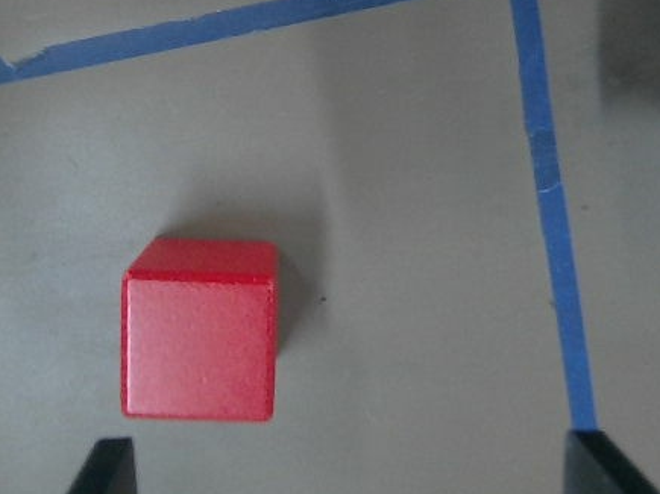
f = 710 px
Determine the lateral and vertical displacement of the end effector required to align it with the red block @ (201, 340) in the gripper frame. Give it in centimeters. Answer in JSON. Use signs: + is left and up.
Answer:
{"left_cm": 4.2, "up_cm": 0.4}
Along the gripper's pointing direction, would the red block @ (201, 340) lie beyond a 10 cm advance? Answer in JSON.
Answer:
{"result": false}
